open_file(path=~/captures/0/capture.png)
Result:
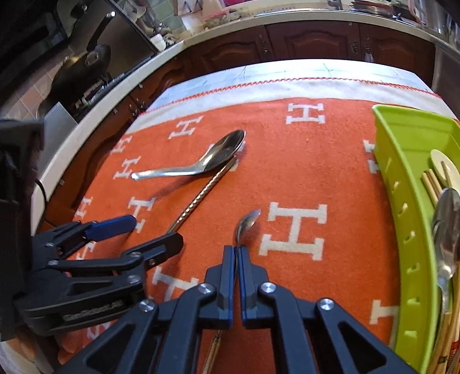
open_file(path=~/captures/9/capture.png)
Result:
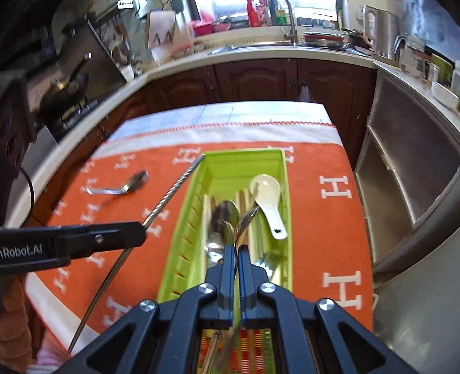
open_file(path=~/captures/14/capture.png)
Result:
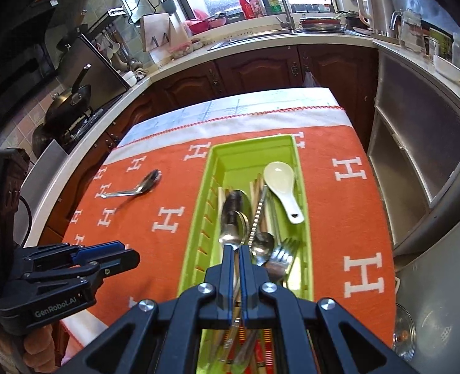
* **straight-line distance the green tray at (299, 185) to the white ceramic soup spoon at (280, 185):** 39 millimeters
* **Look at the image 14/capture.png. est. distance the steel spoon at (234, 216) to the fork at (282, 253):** 64 millimeters
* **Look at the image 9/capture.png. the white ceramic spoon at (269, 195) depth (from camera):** 241 millimeters
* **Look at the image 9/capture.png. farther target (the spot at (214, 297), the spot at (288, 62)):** the spot at (288, 62)
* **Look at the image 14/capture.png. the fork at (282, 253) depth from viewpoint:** 175 millimeters
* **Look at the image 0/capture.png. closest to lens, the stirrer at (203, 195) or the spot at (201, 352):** the spot at (201, 352)
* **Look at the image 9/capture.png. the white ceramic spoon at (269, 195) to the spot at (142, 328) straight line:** 213 millimeters
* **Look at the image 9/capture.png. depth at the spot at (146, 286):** 197 millimeters
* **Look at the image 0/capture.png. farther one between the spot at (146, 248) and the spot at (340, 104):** the spot at (340, 104)
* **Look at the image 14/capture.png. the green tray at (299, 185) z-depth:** 194 millimeters
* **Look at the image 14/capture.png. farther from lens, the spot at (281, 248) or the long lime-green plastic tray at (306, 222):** the spot at (281, 248)
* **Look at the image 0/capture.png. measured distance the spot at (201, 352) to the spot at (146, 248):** 87 millimeters
